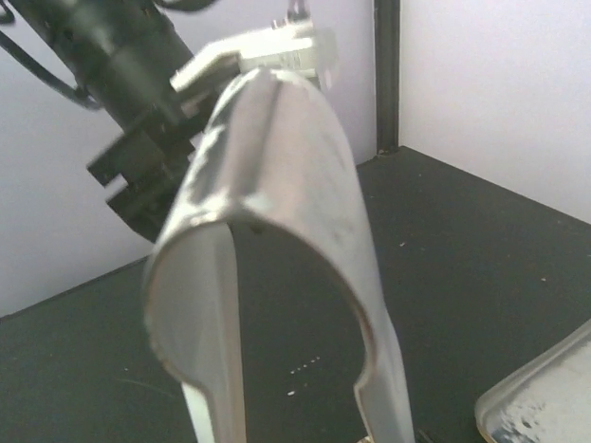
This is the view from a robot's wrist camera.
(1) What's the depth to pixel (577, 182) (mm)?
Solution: Around 491 mm.
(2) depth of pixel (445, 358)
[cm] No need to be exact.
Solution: Close to 35 cm.
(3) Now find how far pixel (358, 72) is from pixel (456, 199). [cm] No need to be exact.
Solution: Close to 27 cm.
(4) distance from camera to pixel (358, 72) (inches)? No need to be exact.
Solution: Estimated at 26 in.
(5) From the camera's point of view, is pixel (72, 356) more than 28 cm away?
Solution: yep
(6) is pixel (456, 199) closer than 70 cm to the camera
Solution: yep
